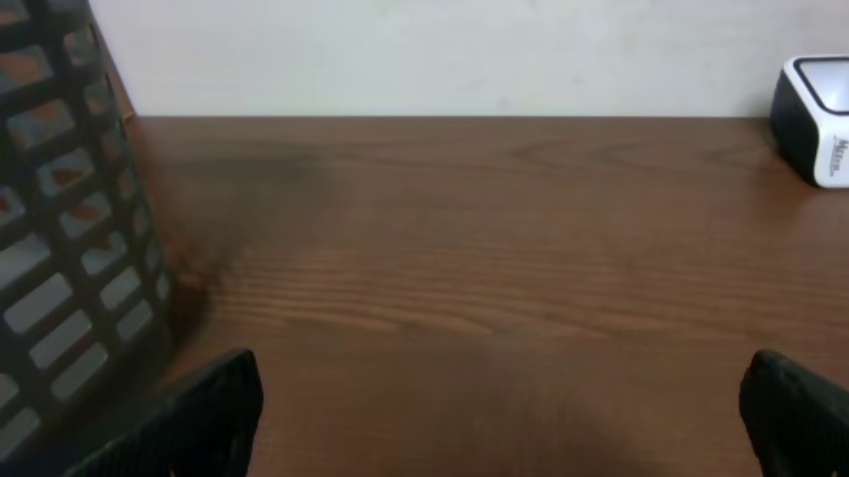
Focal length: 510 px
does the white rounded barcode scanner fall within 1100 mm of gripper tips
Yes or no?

Yes

